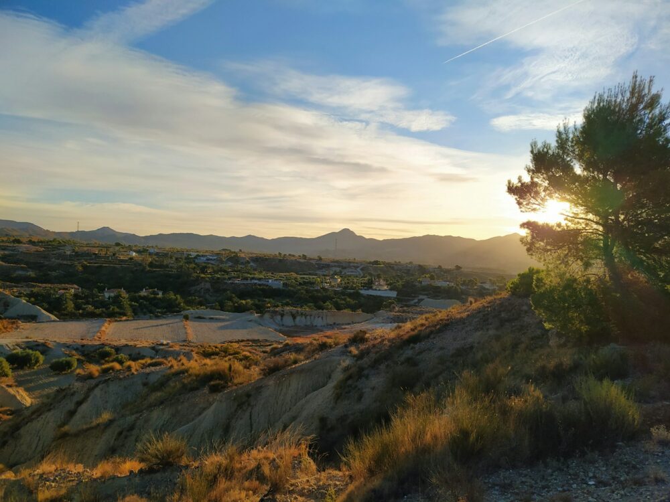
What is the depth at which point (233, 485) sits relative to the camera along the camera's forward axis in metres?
6.46

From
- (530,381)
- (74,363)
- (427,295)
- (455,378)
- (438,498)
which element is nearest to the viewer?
(438,498)

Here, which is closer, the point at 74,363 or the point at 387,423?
the point at 387,423

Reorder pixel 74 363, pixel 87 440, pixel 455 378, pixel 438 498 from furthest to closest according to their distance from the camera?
pixel 74 363
pixel 87 440
pixel 455 378
pixel 438 498

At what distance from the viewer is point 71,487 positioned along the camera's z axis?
780 cm

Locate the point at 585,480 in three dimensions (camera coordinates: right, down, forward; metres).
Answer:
(3.04, 2.78, 5.27)

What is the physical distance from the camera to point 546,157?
49.4 feet

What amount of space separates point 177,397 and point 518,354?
47.9ft

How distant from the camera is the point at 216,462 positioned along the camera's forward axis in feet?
24.0

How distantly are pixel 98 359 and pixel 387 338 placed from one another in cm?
2554

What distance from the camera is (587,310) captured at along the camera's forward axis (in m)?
12.2

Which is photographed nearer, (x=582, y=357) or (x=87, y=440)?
(x=582, y=357)

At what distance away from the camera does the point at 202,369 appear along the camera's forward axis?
21.3m

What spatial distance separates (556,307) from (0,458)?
23684 millimetres

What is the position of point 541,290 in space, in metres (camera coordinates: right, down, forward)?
(6.37, 1.23, 13.46)

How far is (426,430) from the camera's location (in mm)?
6449

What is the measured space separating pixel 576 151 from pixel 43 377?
113 feet

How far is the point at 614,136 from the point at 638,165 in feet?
3.54

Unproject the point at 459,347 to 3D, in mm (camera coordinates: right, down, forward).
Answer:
(4534, 3513, 15805)

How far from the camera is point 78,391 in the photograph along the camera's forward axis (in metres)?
23.0

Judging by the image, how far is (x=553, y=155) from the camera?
14.9m

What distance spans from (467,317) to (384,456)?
1448 cm

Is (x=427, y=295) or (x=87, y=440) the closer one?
(x=87, y=440)
